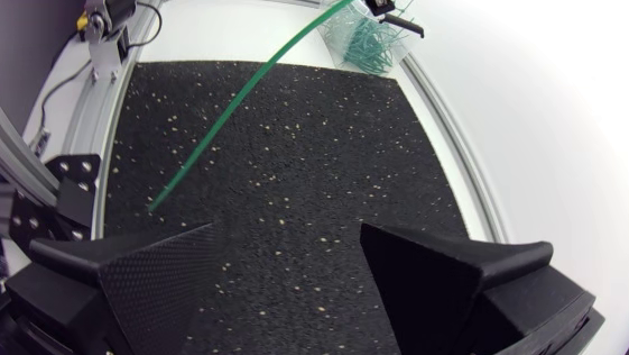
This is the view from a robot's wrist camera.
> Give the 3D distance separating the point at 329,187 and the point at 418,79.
0.46 m.
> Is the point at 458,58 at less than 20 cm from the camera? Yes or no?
No.
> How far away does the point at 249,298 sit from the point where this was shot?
0.27 m.
